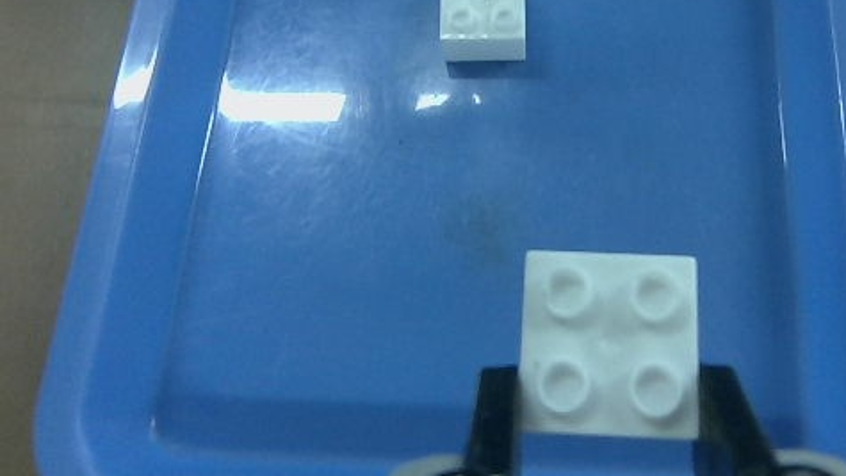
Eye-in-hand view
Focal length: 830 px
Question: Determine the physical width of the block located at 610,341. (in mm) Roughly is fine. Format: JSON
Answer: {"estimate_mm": 31}

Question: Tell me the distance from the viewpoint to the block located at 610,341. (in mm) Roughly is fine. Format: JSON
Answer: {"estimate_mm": 147}

